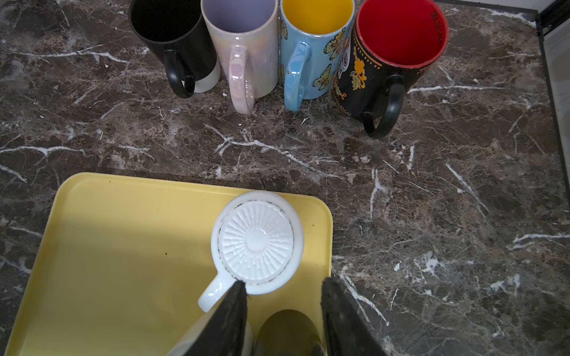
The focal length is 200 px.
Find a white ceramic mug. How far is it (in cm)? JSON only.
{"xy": [258, 238], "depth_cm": 19.1}
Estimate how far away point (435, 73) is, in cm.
34.1
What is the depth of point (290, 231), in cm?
19.2
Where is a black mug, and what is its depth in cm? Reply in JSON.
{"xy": [398, 37], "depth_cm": 26.8}
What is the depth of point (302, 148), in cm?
30.8
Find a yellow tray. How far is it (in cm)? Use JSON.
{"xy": [123, 271], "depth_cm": 26.4}
